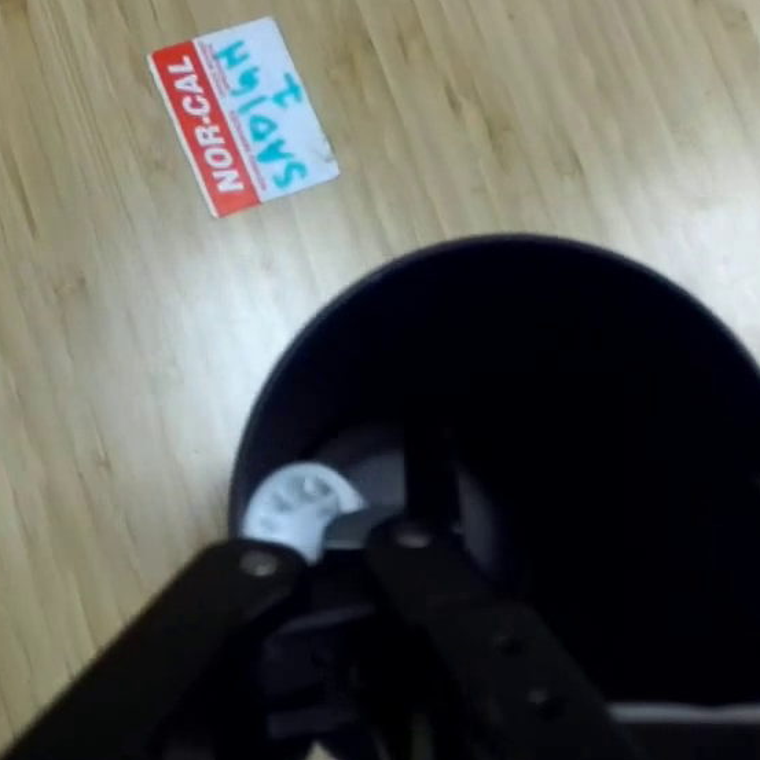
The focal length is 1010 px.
The red-and-white sticker is roughly 3.7cm across.
